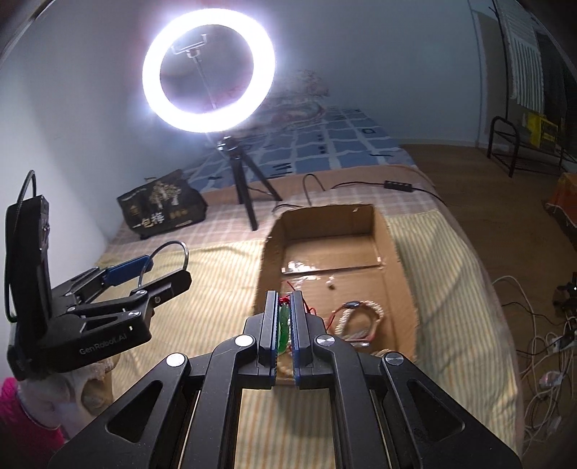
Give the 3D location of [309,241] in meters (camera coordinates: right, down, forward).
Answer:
(0.044, 0.003, 0.387)

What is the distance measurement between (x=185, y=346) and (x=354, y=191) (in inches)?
18.42

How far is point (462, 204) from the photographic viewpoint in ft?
2.777

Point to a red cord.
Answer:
(284, 299)

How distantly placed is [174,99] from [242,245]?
0.329 meters

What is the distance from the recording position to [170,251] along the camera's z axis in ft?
1.566

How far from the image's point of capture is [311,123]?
1.053m

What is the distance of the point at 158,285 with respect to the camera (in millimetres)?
141

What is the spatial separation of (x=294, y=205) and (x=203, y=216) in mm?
238

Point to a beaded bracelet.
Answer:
[364,314]

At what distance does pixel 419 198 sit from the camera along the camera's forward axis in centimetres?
42.3

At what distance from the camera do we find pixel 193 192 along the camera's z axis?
0.512 meters

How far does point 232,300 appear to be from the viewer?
1.116ft

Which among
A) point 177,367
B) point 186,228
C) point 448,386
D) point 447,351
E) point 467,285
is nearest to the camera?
point 177,367

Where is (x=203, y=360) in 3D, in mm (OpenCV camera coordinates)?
(-30, 45, 70)

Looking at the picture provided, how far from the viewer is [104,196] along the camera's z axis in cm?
57.7

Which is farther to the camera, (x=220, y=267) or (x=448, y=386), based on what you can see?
(x=220, y=267)

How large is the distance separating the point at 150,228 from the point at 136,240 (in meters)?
0.083

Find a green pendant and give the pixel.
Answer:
(284, 321)

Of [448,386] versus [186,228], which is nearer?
[448,386]
